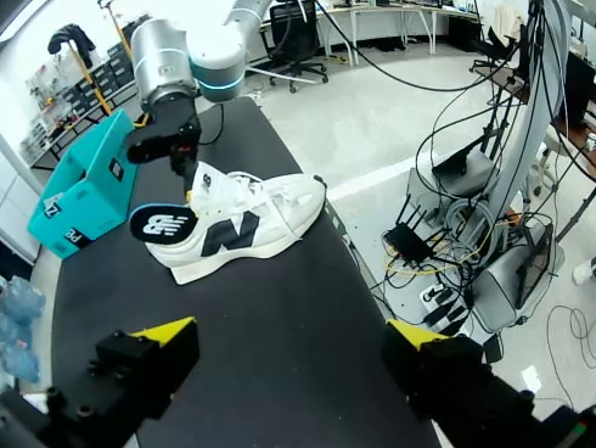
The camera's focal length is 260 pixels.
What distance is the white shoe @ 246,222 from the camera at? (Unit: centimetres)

35.5

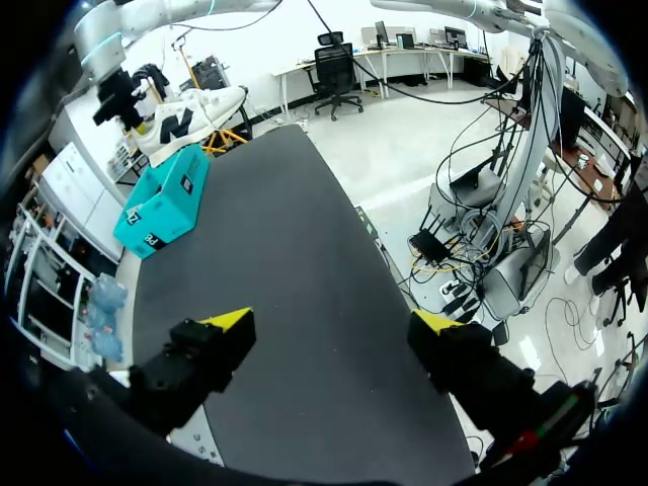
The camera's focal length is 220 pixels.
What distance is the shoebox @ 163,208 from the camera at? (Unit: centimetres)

43.7

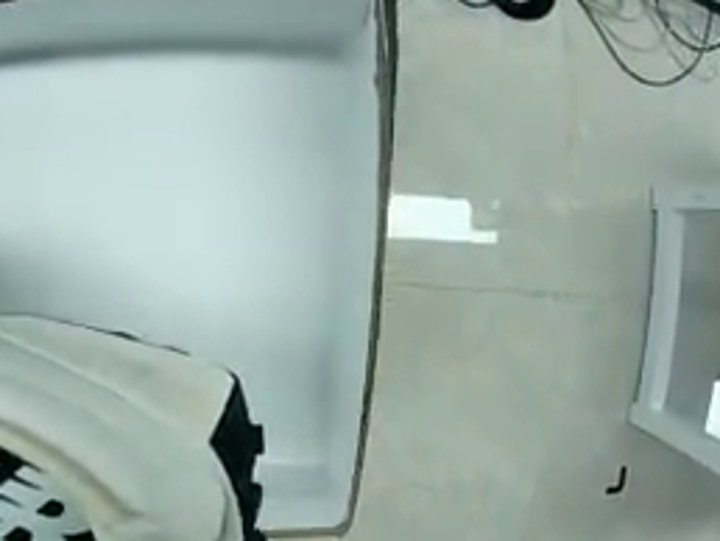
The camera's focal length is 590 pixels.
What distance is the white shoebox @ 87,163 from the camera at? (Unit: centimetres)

35.8

